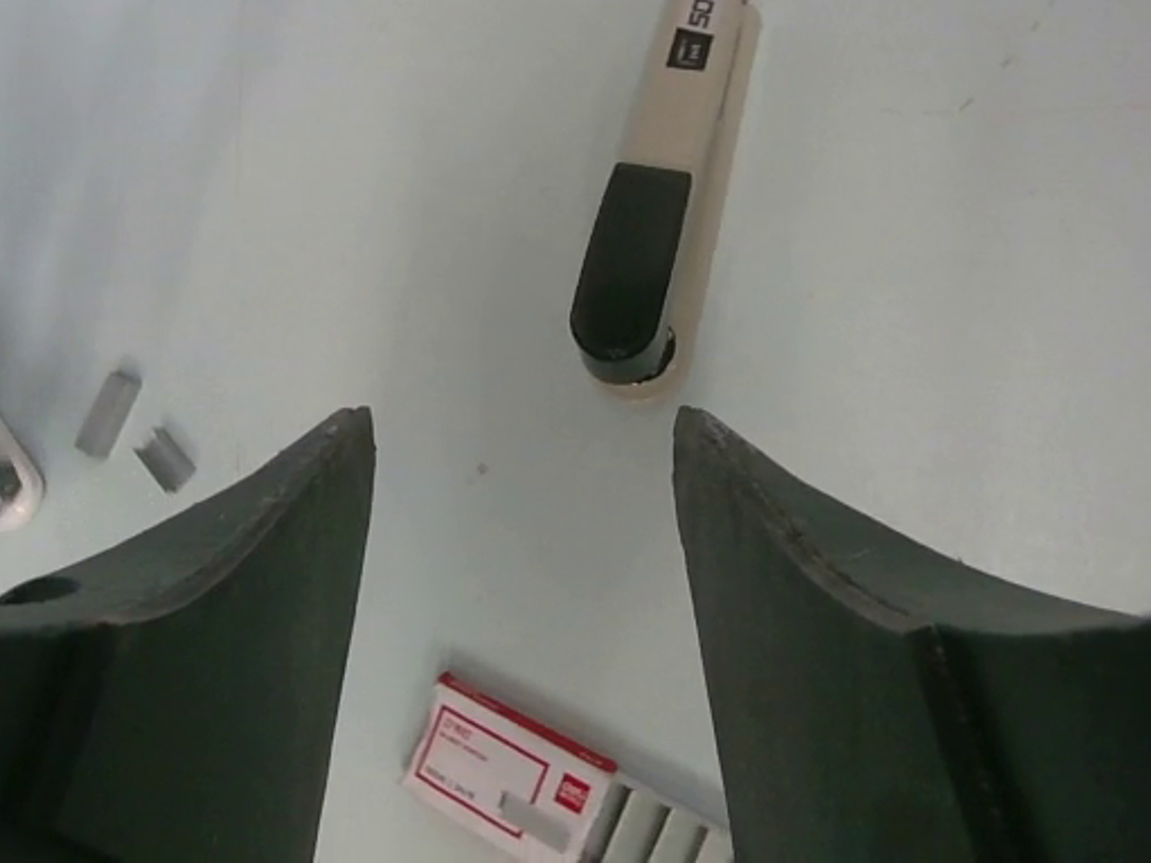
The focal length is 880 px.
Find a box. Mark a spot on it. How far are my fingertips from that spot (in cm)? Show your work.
Where the fingertips would meet: at (521, 427), depth ≈ 14.9 cm
Box: at (519, 776), depth ≈ 30.1 cm
Forward = object depth - fingertip depth = 30.1 - 14.9 = 15.2 cm
Right of the fingertips ≈ -0.2 cm
Down from the fingertips ≈ 13.7 cm
Distance = √(forward² + right² + down²) = √(15.2² + (-0.2)² + 13.7²) = 20.5 cm
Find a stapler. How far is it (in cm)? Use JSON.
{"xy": [665, 210], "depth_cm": 26.7}
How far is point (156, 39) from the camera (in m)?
0.406
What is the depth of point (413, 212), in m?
0.351
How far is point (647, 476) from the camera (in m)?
0.307
